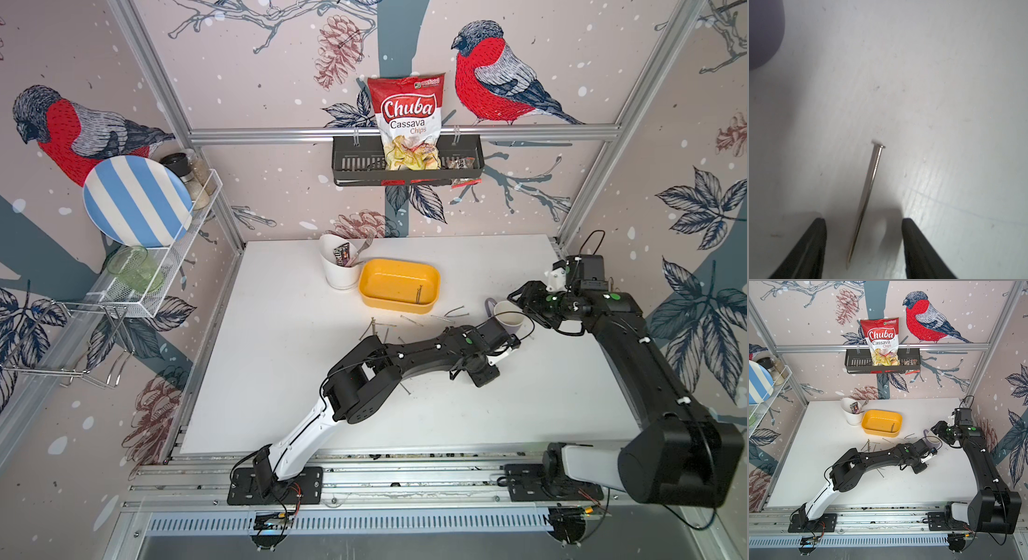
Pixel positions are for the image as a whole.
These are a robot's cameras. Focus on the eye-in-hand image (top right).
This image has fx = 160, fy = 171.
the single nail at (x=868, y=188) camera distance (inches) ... 4
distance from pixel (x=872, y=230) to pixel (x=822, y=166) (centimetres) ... 5
